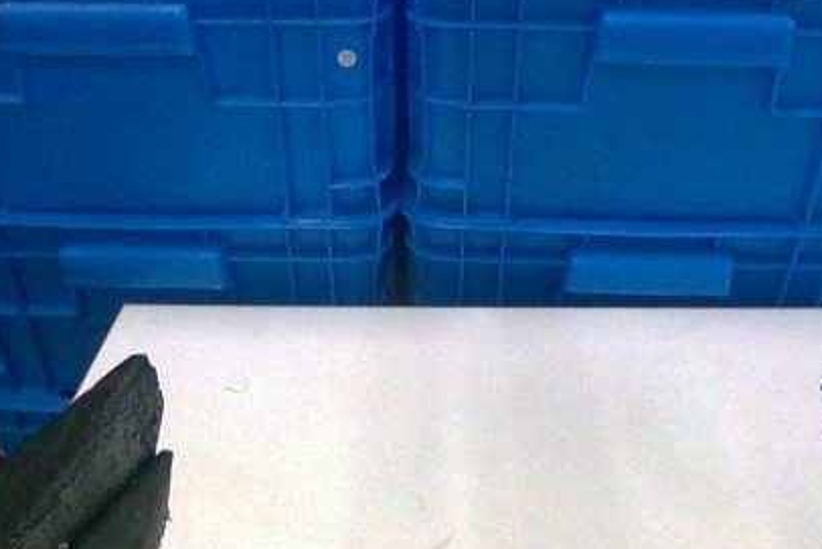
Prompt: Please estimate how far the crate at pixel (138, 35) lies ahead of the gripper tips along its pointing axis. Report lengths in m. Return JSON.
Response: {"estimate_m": 0.336}

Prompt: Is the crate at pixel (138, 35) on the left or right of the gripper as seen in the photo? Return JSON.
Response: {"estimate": "left"}

